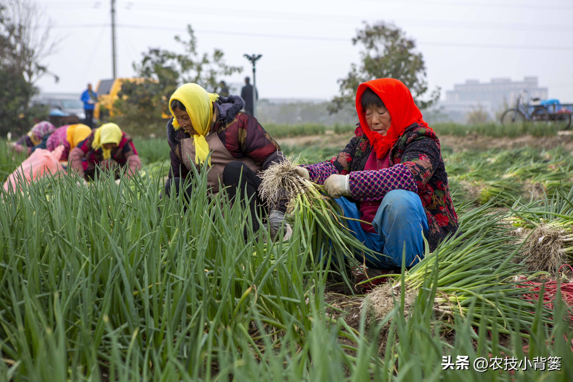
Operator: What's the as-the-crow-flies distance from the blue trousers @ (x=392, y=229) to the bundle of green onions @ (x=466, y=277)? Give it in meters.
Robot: 0.35
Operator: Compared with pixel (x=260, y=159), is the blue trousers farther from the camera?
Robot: No
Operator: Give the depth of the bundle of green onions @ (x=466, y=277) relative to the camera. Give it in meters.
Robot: 1.94
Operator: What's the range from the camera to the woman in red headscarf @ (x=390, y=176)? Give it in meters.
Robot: 2.19
